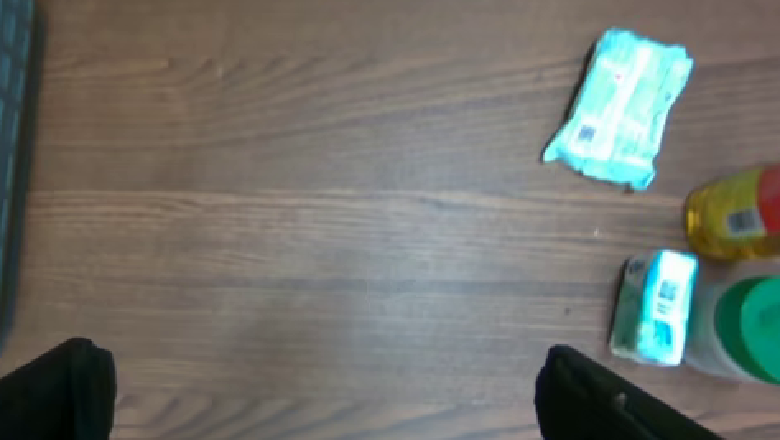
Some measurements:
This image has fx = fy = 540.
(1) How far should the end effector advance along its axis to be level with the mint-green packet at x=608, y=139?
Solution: ~12.5 inches
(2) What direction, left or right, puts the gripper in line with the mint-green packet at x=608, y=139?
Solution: Right
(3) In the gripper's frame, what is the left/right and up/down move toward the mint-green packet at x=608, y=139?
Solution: Right: 8.9 inches and down: 3.2 inches
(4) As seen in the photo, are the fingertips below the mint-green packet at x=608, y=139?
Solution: Yes
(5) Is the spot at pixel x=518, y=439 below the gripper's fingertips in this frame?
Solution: Yes
